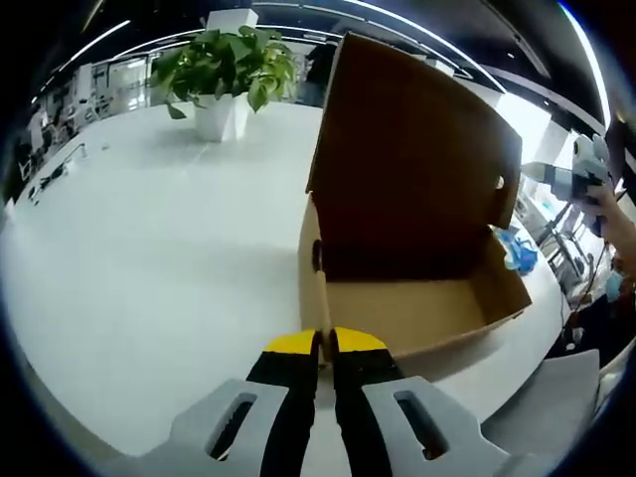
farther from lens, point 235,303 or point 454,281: point 454,281
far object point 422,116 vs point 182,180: point 182,180
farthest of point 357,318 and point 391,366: point 357,318
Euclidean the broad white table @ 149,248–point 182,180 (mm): 161
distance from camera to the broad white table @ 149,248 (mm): 202
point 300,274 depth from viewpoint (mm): 213
